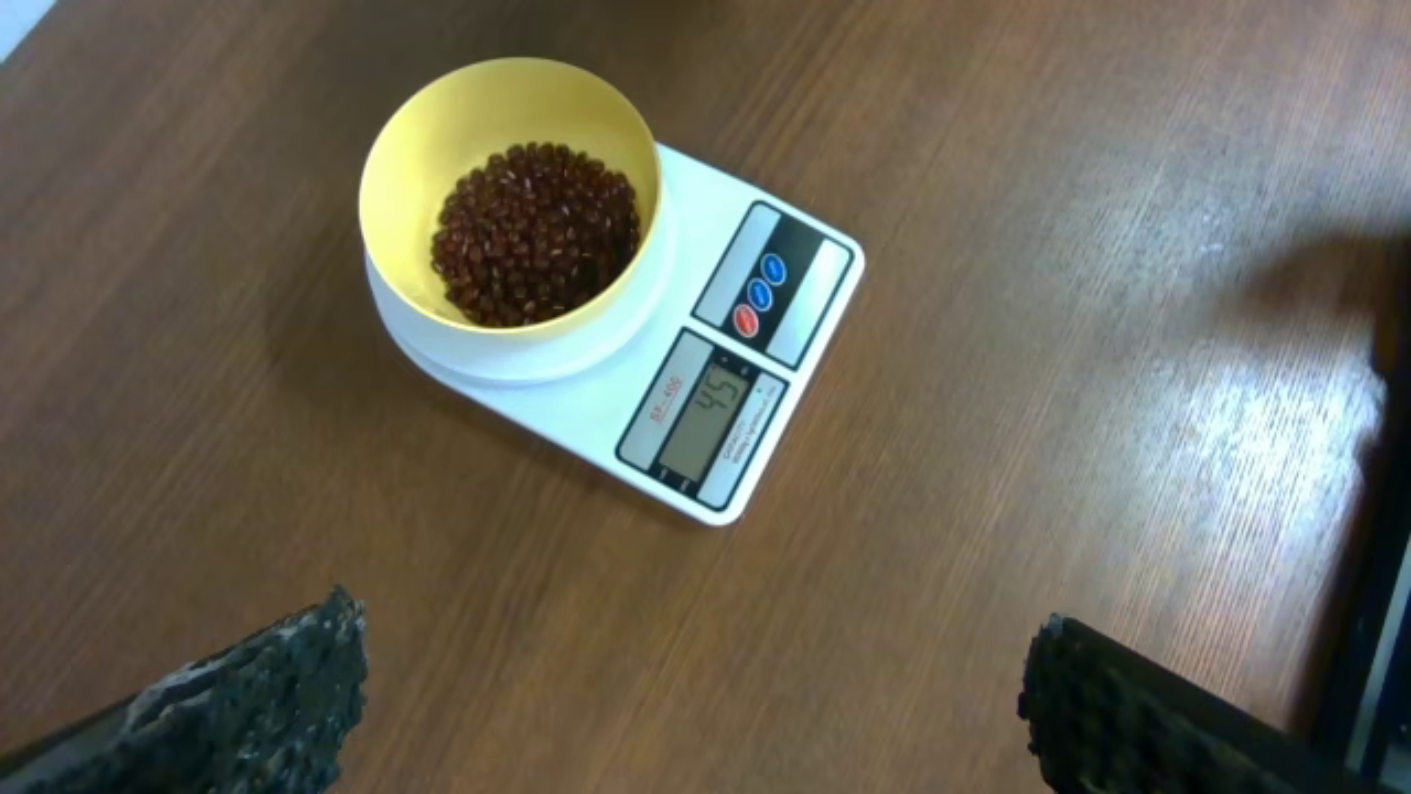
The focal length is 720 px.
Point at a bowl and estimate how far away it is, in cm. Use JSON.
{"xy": [512, 100], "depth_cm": 30.9}
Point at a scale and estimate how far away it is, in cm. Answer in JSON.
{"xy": [664, 389], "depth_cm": 32.4}
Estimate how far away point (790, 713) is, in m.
0.310
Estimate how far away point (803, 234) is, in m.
0.344
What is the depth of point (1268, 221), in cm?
36.2
